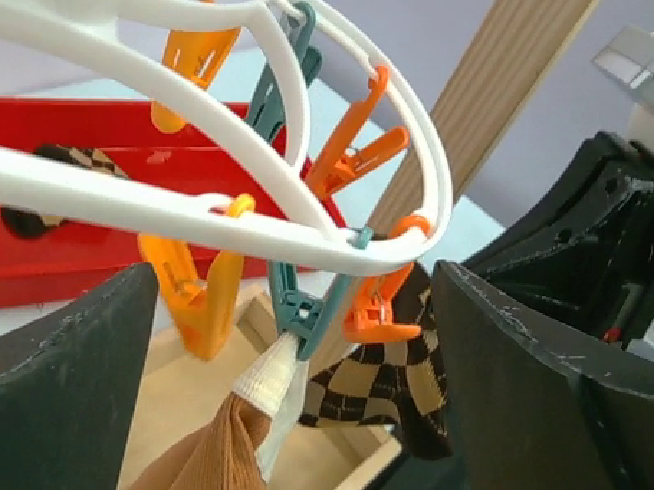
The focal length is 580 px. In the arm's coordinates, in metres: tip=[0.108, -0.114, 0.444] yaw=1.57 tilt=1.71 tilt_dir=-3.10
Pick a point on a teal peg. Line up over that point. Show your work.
Teal peg: pixel (298, 316)
Going straight down, the gripper lands at: (232, 448)
Error right in the image ≈ 0.015 m
Error up in the image ≈ 0.035 m
Image right, in the arm's axes = (cos(yaw), sin(yaw)) = (cos(1.57), sin(1.57)) = (0.001, 1.000)
Image up, in the arm's axes = (-sin(yaw), cos(yaw)) = (-1.000, 0.001)
Move = error right × image right + error up × image up = 0.015 × (0.001, 1.000) + 0.035 × (-1.000, 0.001) = (-0.035, 0.015) m
Target = tip + move = (0.108, -0.114) + (-0.035, 0.015) = (0.073, -0.099) m
Distance to move = √((-0.035)² + 0.015²) = 0.038 m
Lined up to begin with (within 0.02 m)? 0.038 ≥ 0.02, so no
